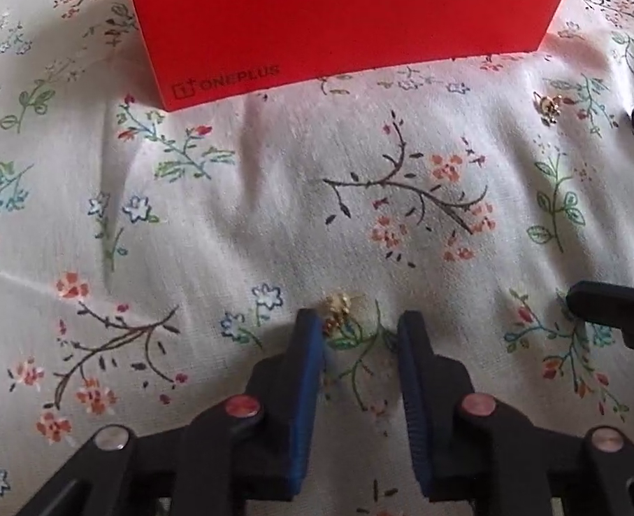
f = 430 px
Q1. Tell me if the spot at (305,314) is beyond 8 centimeters from the camera.
a) No b) Yes
A1. b) Yes

Q2. How far from the camera would you say the spot at (117,17) is?
a) 8.1 centimeters b) 16.7 centimeters
A2. b) 16.7 centimeters

Q3. I want to know how far the spot at (83,395) is from the spot at (145,188).
a) 12.6 centimeters b) 3.5 centimeters c) 6.7 centimeters
A3. c) 6.7 centimeters

Q4. Taking 5 centimeters as the threshold, is the spot at (83,395) beyond it from the camera?
a) Yes b) No
A4. a) Yes

Q5. Find which of the spot at (612,232) and the spot at (254,91) lies farther from the camera.
a) the spot at (612,232) b) the spot at (254,91)
A5. b) the spot at (254,91)

Q6. Looking at this photo, what's the depth of the spot at (147,246)?
a) 21.0 centimeters b) 35.8 centimeters c) 12.3 centimeters
A6. c) 12.3 centimeters

Q7. Along the viewing direction, how far away is the spot at (145,188)?
a) 6.4 centimeters b) 3.2 centimeters c) 26.2 centimeters d) 13.0 centimeters
A7. d) 13.0 centimeters

